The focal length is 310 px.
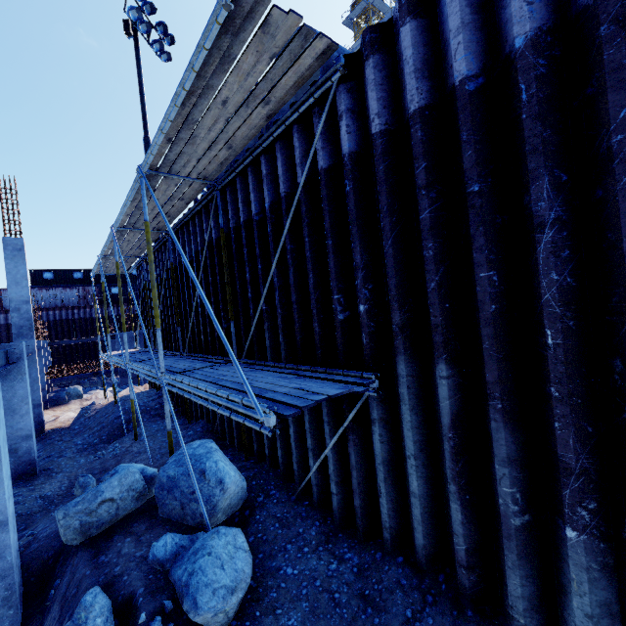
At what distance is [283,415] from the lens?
2.93 m

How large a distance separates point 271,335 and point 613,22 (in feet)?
17.5

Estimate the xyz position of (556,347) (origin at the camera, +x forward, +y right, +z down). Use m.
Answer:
(2.51, 1.95, 0.28)

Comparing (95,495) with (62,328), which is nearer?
(95,495)

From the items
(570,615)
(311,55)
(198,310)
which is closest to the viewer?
(570,615)

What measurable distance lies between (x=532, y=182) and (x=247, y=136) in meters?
4.43

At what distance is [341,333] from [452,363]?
1586 mm

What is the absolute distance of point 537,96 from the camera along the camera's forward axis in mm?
2475

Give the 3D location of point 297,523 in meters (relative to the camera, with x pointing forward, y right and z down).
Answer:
(4.97, -0.24, 3.35)

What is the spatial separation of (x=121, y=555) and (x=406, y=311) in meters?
5.23

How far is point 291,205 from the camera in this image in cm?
518

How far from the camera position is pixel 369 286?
4.02 m

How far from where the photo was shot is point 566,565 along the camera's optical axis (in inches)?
103

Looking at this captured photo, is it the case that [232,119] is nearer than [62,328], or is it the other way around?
[232,119]

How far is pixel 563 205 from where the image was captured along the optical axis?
8.07 ft

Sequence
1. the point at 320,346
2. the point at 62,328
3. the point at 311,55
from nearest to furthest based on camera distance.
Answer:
1. the point at 311,55
2. the point at 320,346
3. the point at 62,328

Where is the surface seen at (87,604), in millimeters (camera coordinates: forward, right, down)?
(3543, -2552, 3305)

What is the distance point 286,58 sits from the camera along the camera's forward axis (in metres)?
3.78

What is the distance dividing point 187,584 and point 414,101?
19.6 ft

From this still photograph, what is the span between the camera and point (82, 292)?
35125 mm

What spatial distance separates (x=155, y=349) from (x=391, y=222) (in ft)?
39.4

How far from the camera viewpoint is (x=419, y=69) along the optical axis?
10.6 feet

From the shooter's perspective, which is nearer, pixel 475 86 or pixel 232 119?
pixel 475 86
